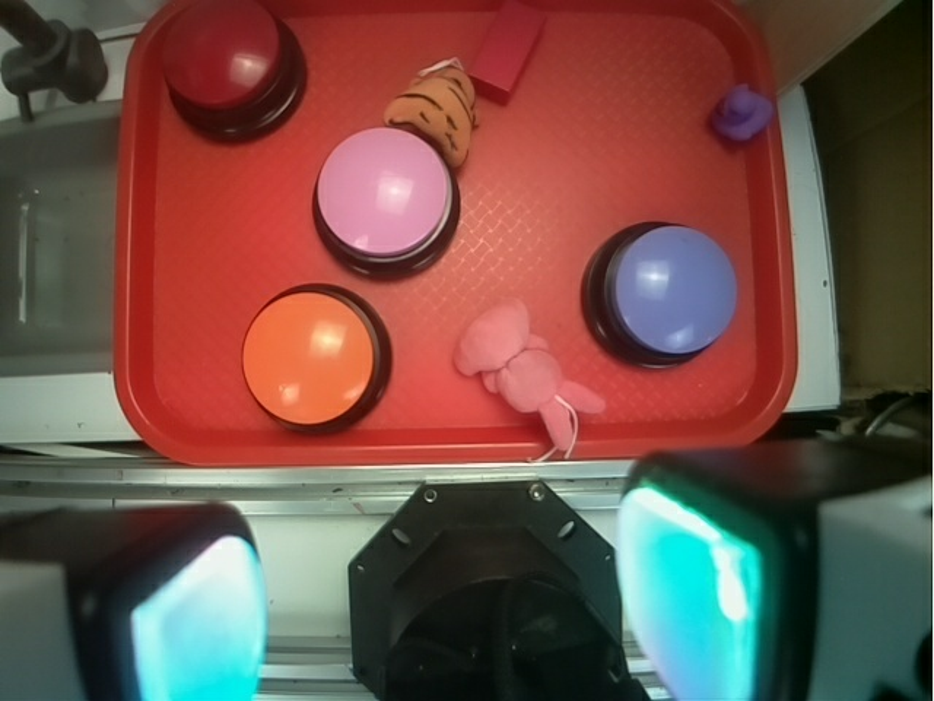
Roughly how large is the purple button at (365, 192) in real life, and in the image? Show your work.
Physical size ≈ 7.3 cm
Edge pixels: (317, 192), (450, 192)
Size in the image = 450 - 317 = 133 px
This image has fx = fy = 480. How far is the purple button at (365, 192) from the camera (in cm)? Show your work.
Depth = focal length × physical size / size in the image = 480 × 7.3 / 133 = 26.3 cm
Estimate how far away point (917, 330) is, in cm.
25.3
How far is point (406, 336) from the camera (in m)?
0.293
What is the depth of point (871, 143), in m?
0.275
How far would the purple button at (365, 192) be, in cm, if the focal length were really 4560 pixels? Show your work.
Depth = focal length × physical size / size in the image = 4560 × 7.3 / 133 = 250.3 cm
